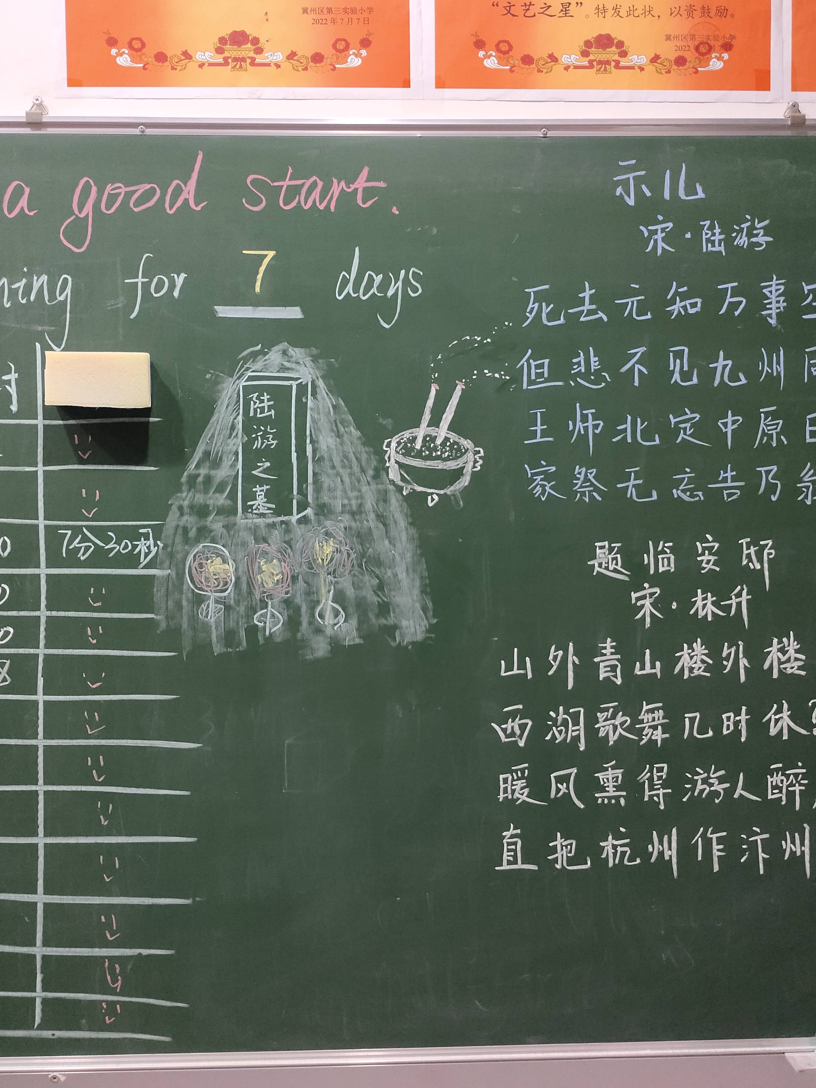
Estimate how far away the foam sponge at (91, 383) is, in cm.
92.2
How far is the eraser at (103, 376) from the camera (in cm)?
92.2
